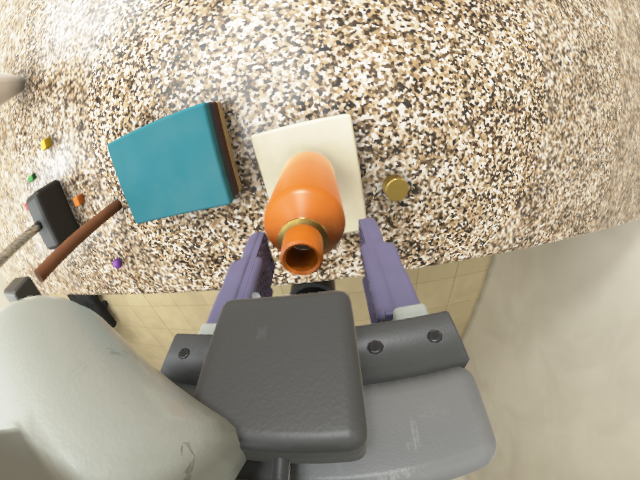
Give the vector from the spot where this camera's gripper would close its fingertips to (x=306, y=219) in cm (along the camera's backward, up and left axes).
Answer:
(3.6, 1.3, 0.3)

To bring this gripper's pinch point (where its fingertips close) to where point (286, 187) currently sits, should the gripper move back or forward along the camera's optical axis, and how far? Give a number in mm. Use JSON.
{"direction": "back", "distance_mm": 24}

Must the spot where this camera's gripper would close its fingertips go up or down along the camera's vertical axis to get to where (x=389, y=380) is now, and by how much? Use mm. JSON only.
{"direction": "down", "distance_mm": 34}

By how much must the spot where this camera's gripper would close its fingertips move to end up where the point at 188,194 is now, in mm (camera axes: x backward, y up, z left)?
(-60, 47, 125)

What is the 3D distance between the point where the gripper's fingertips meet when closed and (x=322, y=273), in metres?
0.175

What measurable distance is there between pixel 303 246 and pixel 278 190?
4.3 cm

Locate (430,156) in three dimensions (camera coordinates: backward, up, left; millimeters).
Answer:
(-244, 91, -121)

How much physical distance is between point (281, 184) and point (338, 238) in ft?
0.154

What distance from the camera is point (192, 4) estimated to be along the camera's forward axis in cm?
14.7

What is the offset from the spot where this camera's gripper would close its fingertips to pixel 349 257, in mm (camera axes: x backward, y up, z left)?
(-156, -20, -41)

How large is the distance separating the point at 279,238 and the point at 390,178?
0.552 feet

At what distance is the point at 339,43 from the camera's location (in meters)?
0.184

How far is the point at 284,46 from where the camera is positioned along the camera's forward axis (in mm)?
184

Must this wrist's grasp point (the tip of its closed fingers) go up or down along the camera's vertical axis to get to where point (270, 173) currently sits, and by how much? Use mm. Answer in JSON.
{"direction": "up", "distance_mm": 70}

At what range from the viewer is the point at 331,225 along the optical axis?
13.4cm

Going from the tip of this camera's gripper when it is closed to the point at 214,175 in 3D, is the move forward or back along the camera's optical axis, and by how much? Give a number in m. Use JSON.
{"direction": "forward", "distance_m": 0.051}

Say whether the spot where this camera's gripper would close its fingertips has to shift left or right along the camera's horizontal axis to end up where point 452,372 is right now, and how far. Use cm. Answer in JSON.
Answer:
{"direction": "right", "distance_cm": 3.8}

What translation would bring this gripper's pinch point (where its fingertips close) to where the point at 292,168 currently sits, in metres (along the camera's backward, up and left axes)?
(-0.009, 0.052, 0.015)

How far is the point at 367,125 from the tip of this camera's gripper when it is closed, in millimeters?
146

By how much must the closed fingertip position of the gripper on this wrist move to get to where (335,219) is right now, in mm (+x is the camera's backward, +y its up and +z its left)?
(23, 14, -12)
